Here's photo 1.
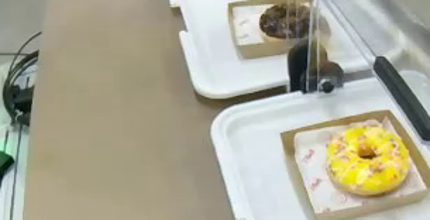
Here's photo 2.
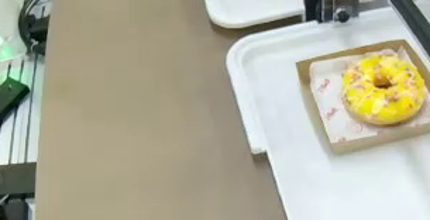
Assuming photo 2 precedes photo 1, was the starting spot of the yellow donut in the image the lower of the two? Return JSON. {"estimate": "no"}
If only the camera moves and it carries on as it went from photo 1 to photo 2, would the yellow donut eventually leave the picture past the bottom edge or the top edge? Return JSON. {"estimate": "the top edge"}
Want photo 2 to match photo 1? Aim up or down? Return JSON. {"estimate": "up"}
